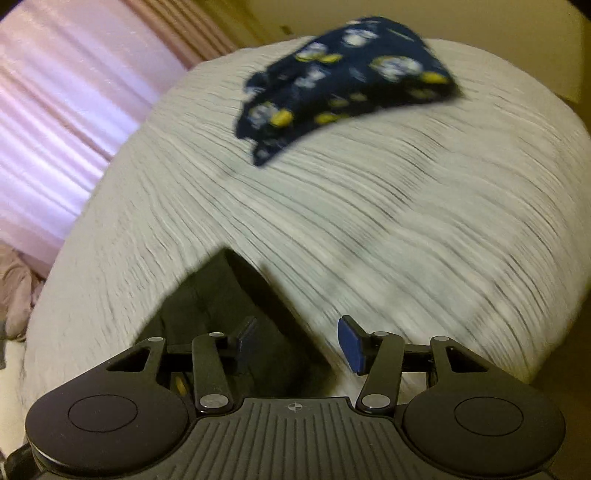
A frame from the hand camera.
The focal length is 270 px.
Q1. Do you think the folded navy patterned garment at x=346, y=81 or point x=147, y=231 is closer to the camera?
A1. The folded navy patterned garment at x=346, y=81.

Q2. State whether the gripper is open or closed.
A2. Open

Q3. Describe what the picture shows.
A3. A black two-fingered gripper is held over a pale, ribbed fabric surface with a dark piece of cloth near its fingers and a folded navy floral fabric item farther away, beside a softly lit curtain.

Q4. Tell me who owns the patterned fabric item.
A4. Can't tell from the photo

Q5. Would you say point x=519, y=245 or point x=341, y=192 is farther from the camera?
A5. Point x=341, y=192.

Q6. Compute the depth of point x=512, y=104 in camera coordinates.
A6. 23.7 cm.

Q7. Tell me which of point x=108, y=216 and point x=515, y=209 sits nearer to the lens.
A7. Point x=515, y=209.

